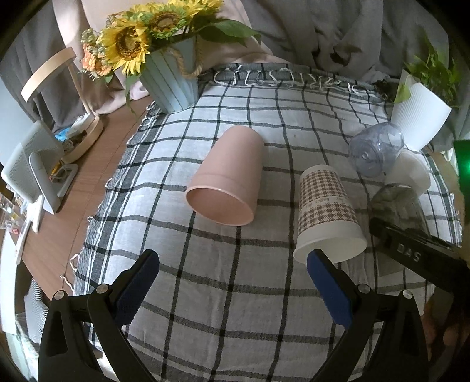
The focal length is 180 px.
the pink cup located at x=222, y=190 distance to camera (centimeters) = 15.4
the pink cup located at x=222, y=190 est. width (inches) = 2.5
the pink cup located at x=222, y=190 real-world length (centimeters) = 12.0
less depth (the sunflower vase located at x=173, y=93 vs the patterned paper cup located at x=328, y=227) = patterned paper cup
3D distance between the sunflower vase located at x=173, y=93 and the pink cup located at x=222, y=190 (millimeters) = 288
